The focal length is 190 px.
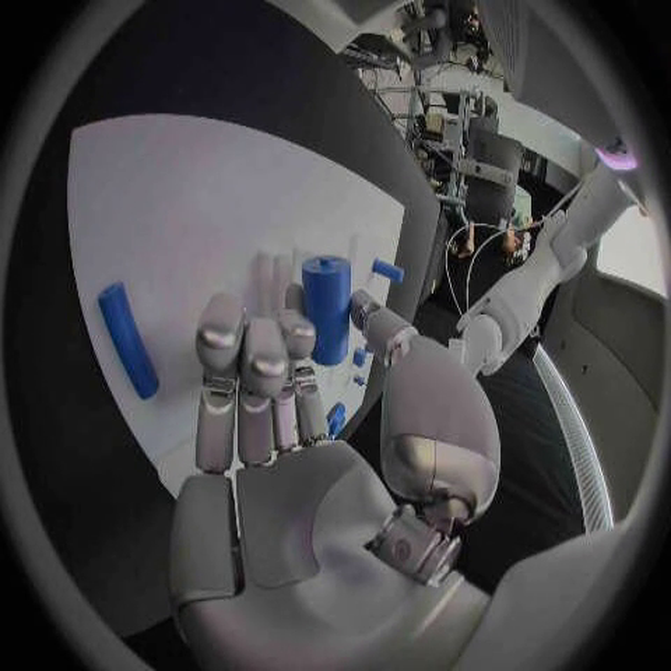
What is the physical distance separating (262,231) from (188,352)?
0.273 ft

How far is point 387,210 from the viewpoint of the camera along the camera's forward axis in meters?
0.248

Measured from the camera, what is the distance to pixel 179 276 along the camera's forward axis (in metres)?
0.085

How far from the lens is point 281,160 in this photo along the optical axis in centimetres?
10.8

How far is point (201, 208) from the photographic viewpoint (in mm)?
82

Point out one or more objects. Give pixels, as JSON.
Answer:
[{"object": "stubby blue cylinder", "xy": [325, 309]}]

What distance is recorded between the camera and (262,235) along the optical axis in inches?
4.71

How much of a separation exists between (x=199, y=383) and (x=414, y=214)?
17.17 inches

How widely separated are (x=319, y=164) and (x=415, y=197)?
11.66 inches

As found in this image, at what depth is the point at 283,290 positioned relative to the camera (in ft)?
0.495

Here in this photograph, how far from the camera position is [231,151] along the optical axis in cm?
8.1

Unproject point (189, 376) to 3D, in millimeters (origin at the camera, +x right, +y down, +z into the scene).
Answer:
(-98, 24, 106)

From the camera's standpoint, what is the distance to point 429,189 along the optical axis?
393mm

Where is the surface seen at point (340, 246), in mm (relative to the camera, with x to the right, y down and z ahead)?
(9, -73, 190)

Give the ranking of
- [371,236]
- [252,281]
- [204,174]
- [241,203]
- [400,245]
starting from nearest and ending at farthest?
[204,174] < [241,203] < [252,281] < [371,236] < [400,245]

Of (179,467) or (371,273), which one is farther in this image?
(371,273)

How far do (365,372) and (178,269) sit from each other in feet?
1.211

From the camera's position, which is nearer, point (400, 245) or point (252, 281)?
point (252, 281)
